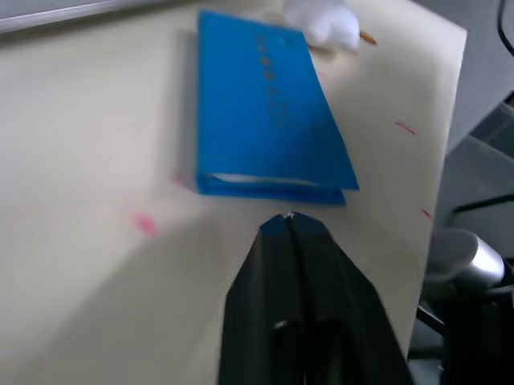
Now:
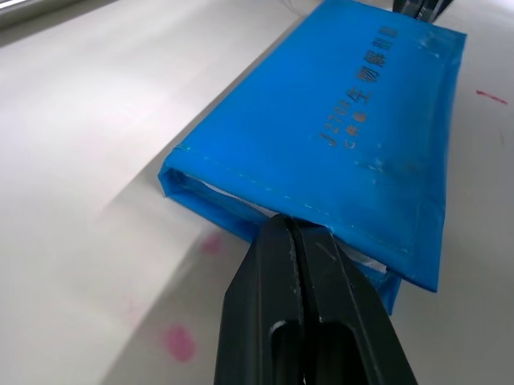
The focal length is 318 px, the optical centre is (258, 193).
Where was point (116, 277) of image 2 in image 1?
[112, 185]
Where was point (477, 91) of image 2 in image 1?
[396, 121]
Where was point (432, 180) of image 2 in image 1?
[326, 158]
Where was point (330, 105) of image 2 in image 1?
[271, 107]
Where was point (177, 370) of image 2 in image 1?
[142, 237]
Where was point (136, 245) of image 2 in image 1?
[128, 171]
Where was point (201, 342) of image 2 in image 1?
[159, 226]
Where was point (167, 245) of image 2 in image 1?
[147, 173]
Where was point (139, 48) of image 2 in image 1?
[147, 54]
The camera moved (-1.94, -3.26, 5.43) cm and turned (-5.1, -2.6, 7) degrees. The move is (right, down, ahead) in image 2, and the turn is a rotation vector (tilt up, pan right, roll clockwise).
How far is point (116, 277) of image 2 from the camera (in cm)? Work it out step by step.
Same point in image 1: (112, 185)
Lens distortion: small
Corrected for the turn = (112, 185) rotated by (5.1, 2.6, -7) degrees = (127, 174)
Shift in y = 174 - 277 = -103 px
Pixels from centre = 174 - 193 = -19 px
Depth = (focal length * move down - pixels from centre * move ahead) / shift = (318 * (-3.26) - (-19) * 5.43) / (-103) = (-1036.68 - (-103.17)) / (-103) = -933.51 / (-103) = 9.1 cm
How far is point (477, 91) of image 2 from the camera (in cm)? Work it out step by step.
Same point in image 1: (396, 121)
Lens distortion: small
Corrected for the turn = (396, 121) rotated by (5.1, 2.6, -7) degrees = (405, 71)
Shift in x = 405 - 477 = -72 px
Pixels from centre = 405 - 258 = 147 px
Depth = (focal length * move right - pixels from centre * move ahead) / shift = (318 * (-1.94) - 147 * 5.43) / (-72) = (-616.92 - 798.21) / (-72) = -1415.13 / (-72) = 19.7 cm
